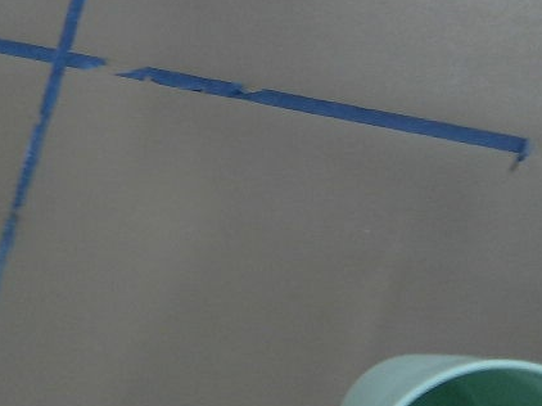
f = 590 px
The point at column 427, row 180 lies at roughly 36.0 cm from the camera.
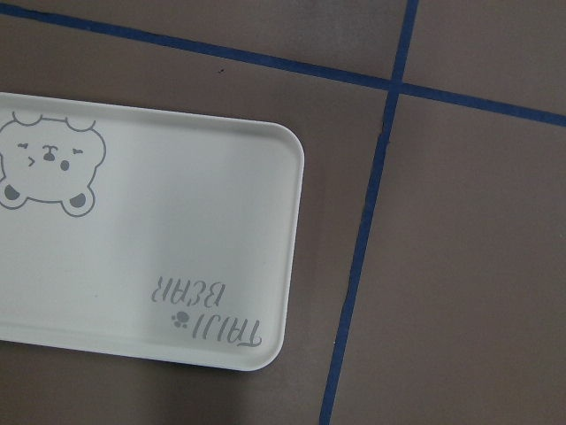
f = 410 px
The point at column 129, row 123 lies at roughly 37.5 cm from the camera.
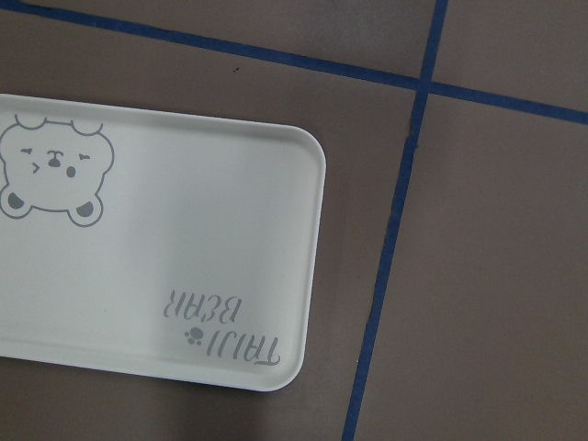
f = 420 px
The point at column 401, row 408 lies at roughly 36.4 cm from the camera.
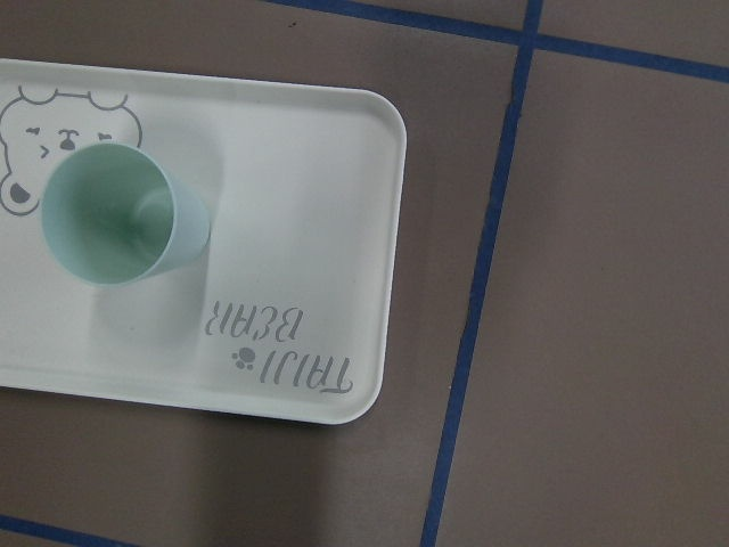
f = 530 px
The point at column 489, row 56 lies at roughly 35.6 cm from the camera.
